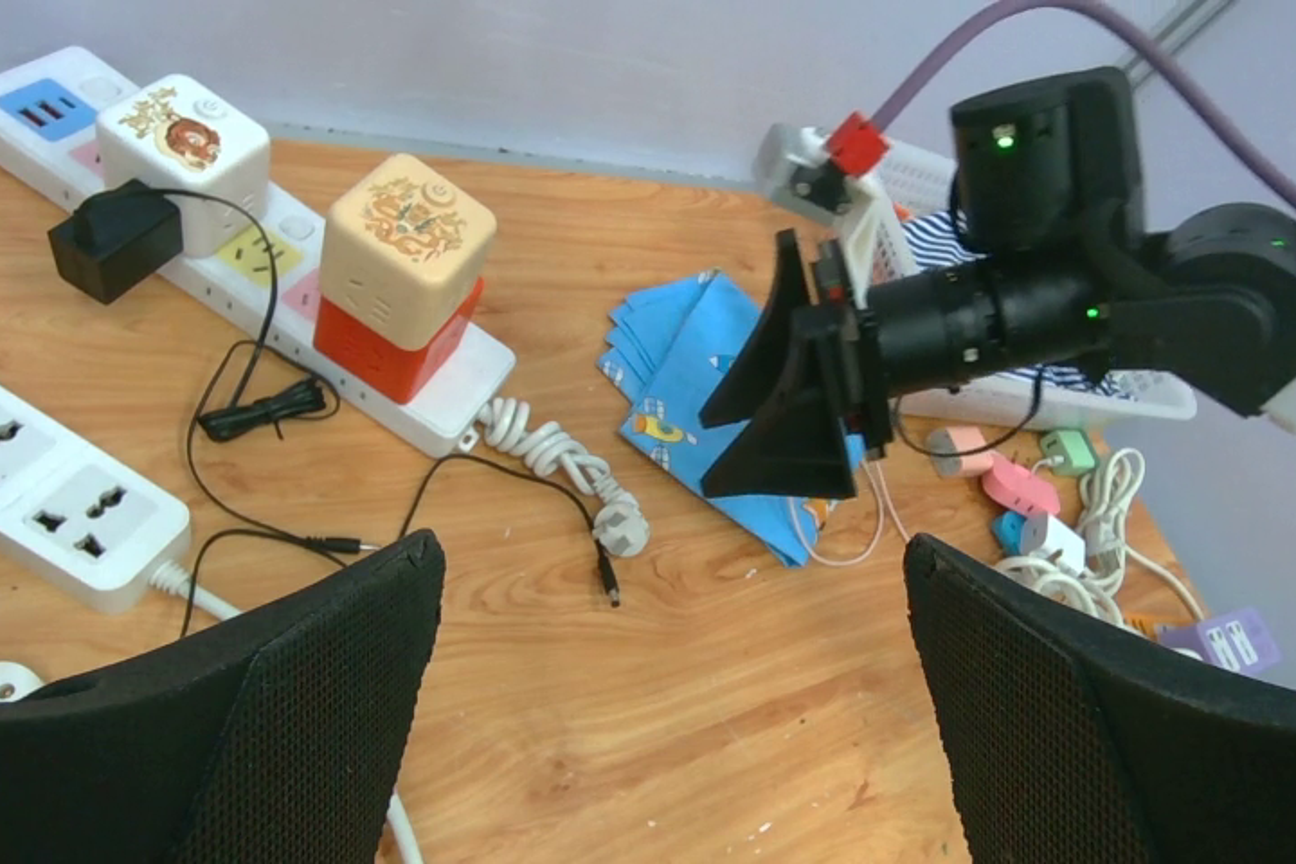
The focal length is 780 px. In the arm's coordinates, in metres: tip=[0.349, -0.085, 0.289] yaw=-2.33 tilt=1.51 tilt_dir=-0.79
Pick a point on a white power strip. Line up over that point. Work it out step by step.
White power strip: at (18, 481)
Where the gripper would land: (401, 797)
Offset right in the picture ≈ -0.184 m
Offset up in the picture ≈ 0.094 m
Picture right, in the arm's axes = (cos(yaw), sin(yaw)) = (cos(-2.33), sin(-2.33)) = (-0.688, -0.725)
Picture up, in the arm's axes = (-sin(yaw), cos(yaw)) = (0.725, -0.688)
Move = offset right × picture right + offset up × picture up = -0.184 × (-0.688, -0.725) + 0.094 × (0.725, -0.688) = (0.195, 0.069) m
Target = tip + move = (0.349, -0.085) + (0.195, 0.069) = (0.544, -0.016) m
Distance to move = √(0.195² + 0.069²) = 0.207 m
Lined up before moving (within 0.02 m)? 0.207 ≥ 0.02, so no
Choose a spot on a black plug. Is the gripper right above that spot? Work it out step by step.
Black plug: at (114, 242)
Where the gripper would land: (401, 797)
Offset right in the picture ≈ -0.187 m
Offset up in the picture ≈ 0.199 m
Picture right, in the arm's axes = (cos(yaw), sin(yaw)) = (cos(-2.33), sin(-2.33)) = (-0.688, -0.725)
Picture up, in the arm's axes = (-sin(yaw), cos(yaw)) = (0.725, -0.688)
Move = offset right × picture right + offset up × picture up = -0.187 × (-0.688, -0.725) + 0.199 × (0.725, -0.688) = (0.273, -0.001) m
Target = tip + move = (0.349, -0.085) + (0.273, -0.001) = (0.622, -0.086) m
Distance to move = √(0.273² + (-0.001)²) = 0.273 m
Lined up (within 0.02 m)? 0.273 ≥ 0.02, so no
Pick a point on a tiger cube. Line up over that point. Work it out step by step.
Tiger cube: at (411, 229)
Where the gripper would land: (401, 797)
Offset right in the picture ≈ -0.066 m
Offset up in the picture ≈ 0.191 m
Picture right, in the arm's axes = (cos(yaw), sin(yaw)) = (cos(-2.33), sin(-2.33)) = (-0.688, -0.725)
Picture up, in the arm's axes = (-sin(yaw), cos(yaw)) = (0.725, -0.688)
Move = offset right × picture right + offset up × picture up = -0.066 × (-0.688, -0.725) + 0.191 × (0.725, -0.688) = (0.184, -0.084) m
Target = tip + move = (0.349, -0.085) + (0.184, -0.084) = (0.533, -0.169) m
Distance to move = √(0.184² + (-0.084)²) = 0.202 m
Lined up before moving (within 0.02 m)? 0.202 ≥ 0.02, so no
